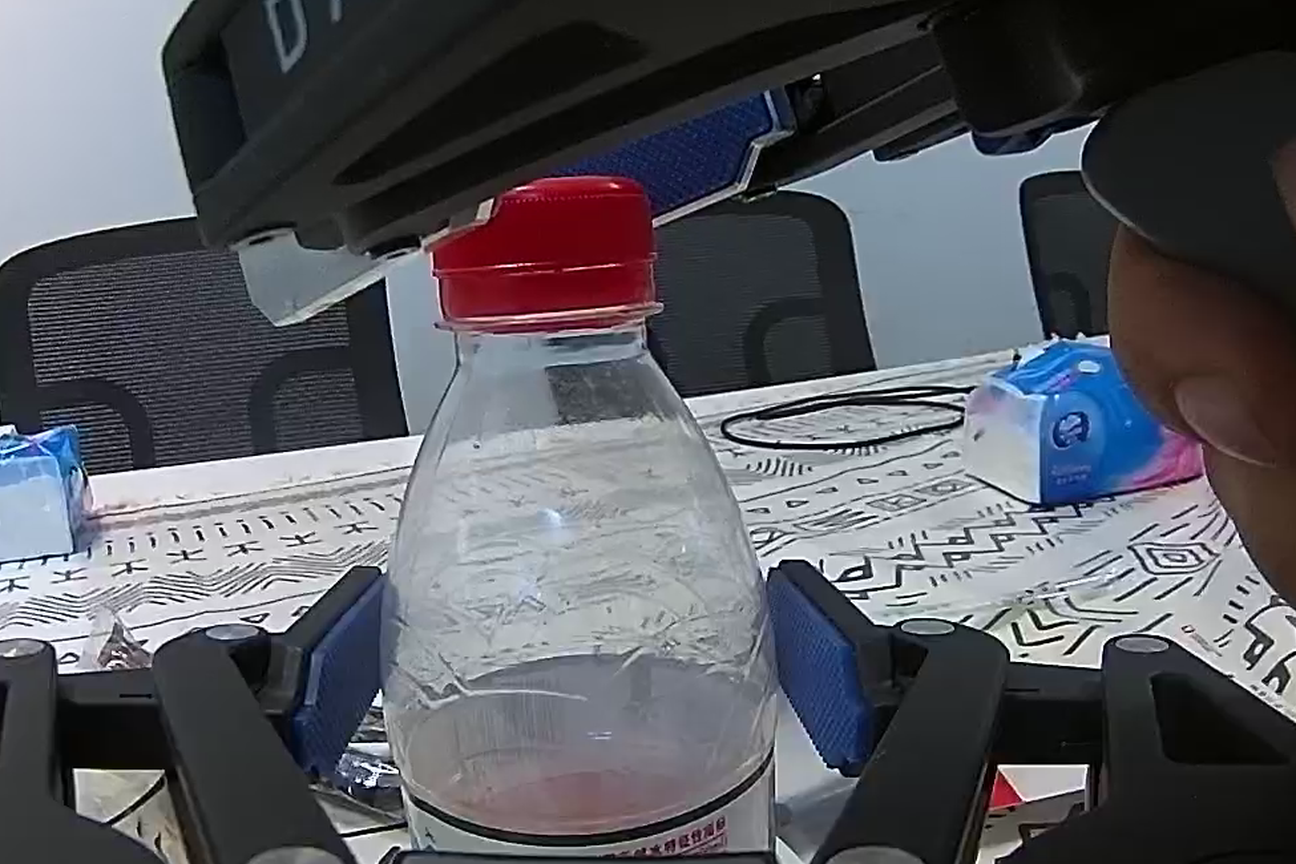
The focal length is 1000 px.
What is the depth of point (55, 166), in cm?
132.4
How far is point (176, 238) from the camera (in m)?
1.00
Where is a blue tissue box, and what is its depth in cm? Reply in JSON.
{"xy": [15, 496], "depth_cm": 53.4}
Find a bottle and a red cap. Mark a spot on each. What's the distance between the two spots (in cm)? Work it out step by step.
Bottle: at (576, 633), depth ~ 12.7 cm
Red cap: at (561, 255), depth ~ 13.2 cm
Difference in the image plane ~ 5.0 cm
Depth difference = 13.2 - 12.7 = 0.5 cm
Total distance = sqrt(difference in the image plane**2 + depth difference**2) = sqrt(5.0**2 + 0.5**2) = 5.0 cm
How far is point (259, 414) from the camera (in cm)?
102.5
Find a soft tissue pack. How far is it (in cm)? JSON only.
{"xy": [1056, 430], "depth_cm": 52.4}
